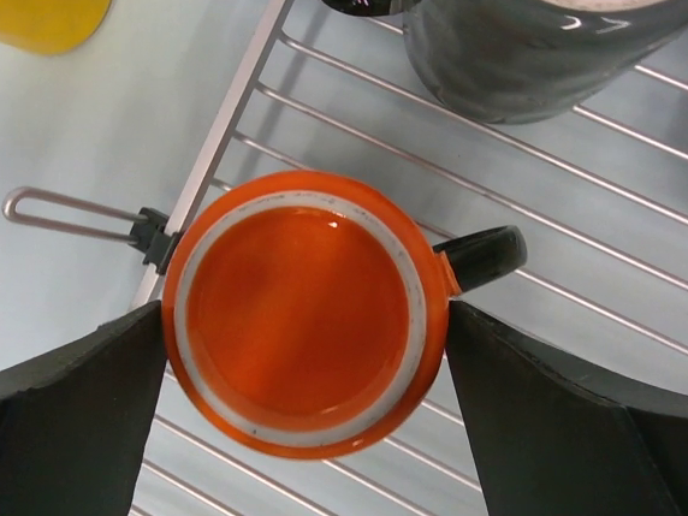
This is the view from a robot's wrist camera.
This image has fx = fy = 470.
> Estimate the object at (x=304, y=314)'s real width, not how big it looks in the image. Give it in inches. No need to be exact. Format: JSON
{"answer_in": 3}
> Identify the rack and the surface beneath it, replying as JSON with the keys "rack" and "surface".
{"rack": "metal wire rack", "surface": "plain, pale grey or white"}
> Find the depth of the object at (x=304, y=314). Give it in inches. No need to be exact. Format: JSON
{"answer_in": 5}
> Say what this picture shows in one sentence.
A gripper's two dark jaws are on either side of an upside-down orange mug with a dark handle, over a metal wire rack.
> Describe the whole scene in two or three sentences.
An orange mug with a black handle is bottom-up between two dark gripper jaws, above a metal wire rack with a wire loop at its side. A dark grey mug is partly visible at the top, and part of a yellow object shows in the upper left corner. The surface below is plain and pale.
